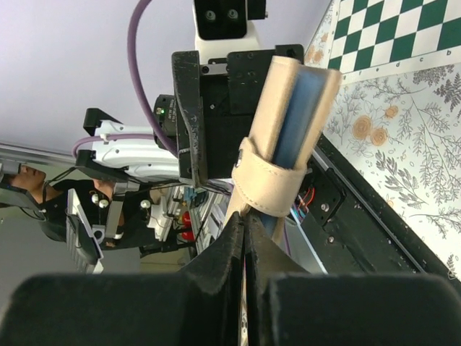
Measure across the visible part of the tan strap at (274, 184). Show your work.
Physical size ≈ 3.2 cm
Opposite edges: (236, 165), (296, 195)
Size in the image = √((296 - 236)² + (195 - 165)²) = 67 px
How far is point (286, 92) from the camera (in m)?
0.124
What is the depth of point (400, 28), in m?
0.459
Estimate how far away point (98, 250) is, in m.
0.682
